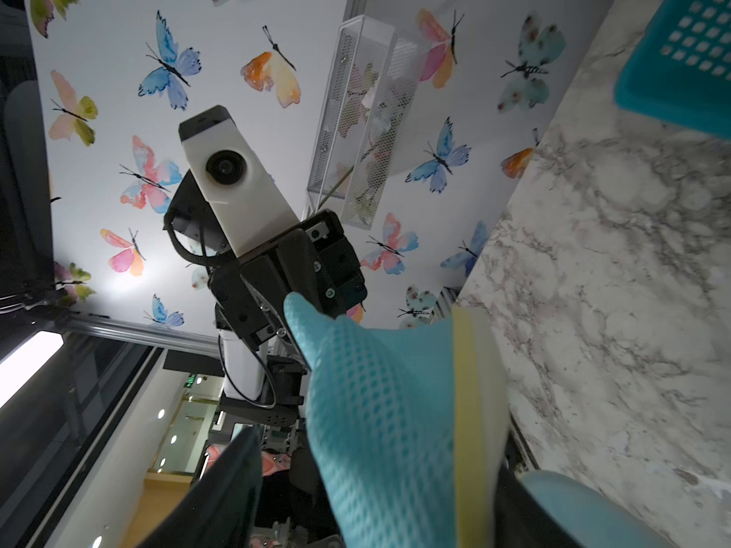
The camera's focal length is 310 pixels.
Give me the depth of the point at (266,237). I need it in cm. About 18.8 centimeters.
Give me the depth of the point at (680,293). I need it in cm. About 33.9 centimeters.
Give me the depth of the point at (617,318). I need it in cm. About 39.2 centimeters.
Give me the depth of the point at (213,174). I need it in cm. About 15.2 centimeters.
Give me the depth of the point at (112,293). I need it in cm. About 72.6 centimeters.
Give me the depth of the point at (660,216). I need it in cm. About 37.0 centimeters.
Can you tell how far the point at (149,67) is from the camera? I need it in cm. About 54.2 centimeters.
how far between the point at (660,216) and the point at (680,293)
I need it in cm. About 8.7 centimeters.
